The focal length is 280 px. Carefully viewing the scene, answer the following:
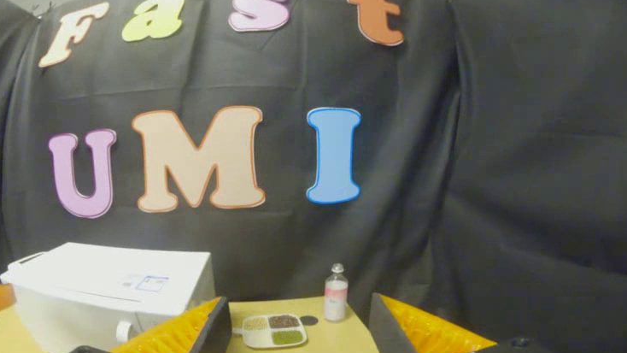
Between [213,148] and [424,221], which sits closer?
[213,148]

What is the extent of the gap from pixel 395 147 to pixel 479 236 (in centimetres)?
37.7

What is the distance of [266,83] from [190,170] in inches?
13.16

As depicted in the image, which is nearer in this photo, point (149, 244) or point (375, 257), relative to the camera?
point (149, 244)

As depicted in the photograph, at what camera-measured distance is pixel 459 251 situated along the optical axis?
0.71 meters

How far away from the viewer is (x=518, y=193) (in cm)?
52.9

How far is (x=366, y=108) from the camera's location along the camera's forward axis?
75.8cm

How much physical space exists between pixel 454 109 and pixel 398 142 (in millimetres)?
237

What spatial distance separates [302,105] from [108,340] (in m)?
0.75

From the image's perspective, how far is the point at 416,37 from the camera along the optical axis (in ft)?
2.49

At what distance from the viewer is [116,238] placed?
643mm

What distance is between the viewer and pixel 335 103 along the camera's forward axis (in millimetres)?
738

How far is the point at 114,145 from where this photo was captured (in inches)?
24.43

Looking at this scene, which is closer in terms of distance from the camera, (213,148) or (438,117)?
(213,148)

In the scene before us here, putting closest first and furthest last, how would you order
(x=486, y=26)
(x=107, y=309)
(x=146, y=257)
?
(x=107, y=309), (x=146, y=257), (x=486, y=26)

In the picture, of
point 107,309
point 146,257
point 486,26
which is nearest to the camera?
point 107,309

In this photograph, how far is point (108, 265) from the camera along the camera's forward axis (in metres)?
0.42

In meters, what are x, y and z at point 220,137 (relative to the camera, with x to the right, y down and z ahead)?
(-0.239, -0.118, 0.680)

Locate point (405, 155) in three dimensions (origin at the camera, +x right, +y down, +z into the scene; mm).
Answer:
(268, -69, 768)

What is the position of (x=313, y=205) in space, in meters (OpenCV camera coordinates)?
(0.002, 0.091, 0.760)

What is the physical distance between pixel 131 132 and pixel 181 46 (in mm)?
314

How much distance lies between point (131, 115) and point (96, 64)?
264 millimetres

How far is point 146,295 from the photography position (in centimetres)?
33.5
